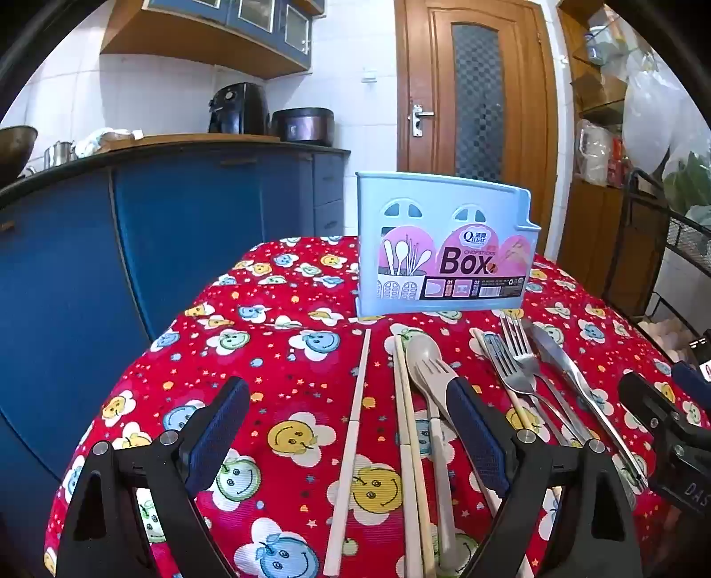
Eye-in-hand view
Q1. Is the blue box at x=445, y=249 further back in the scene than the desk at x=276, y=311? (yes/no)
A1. No

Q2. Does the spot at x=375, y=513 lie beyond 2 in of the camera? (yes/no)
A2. Yes

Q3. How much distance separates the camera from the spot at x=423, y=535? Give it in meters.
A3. I'd estimate 0.087 m.

